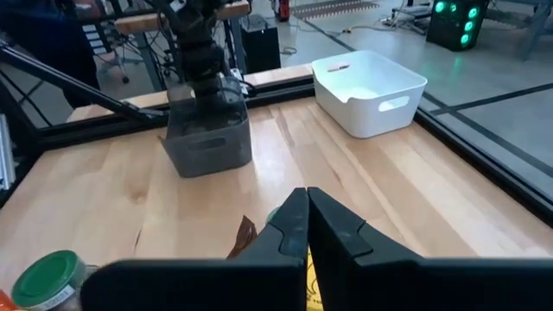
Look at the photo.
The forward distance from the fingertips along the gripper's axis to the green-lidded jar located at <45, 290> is 2.4 in.
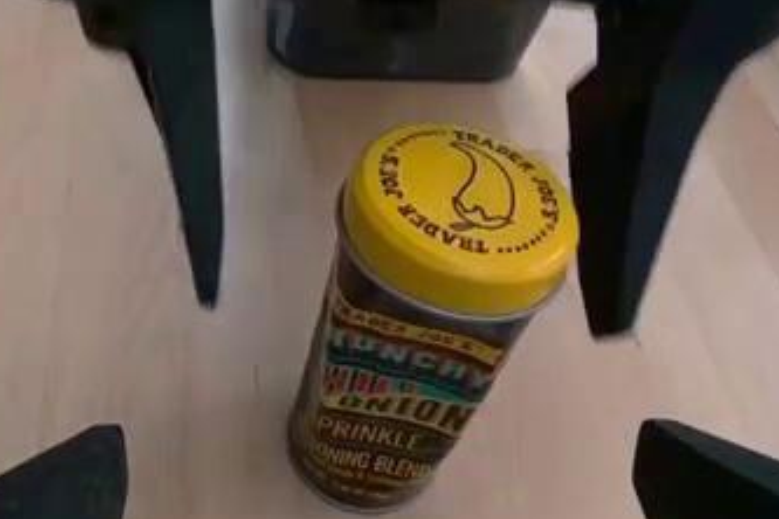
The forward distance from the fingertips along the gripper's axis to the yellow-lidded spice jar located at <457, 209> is 2.0 in.
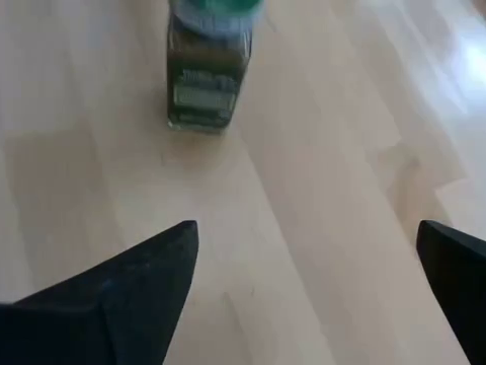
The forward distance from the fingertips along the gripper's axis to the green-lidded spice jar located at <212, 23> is 2.6 in.
